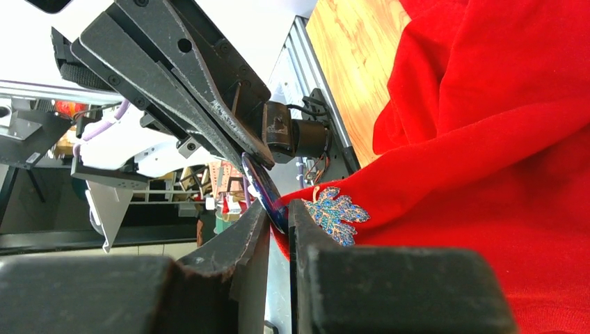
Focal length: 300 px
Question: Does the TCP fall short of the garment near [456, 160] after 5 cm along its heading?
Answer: no

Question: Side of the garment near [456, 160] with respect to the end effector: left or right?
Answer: right

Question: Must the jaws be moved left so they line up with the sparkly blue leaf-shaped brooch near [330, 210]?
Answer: no

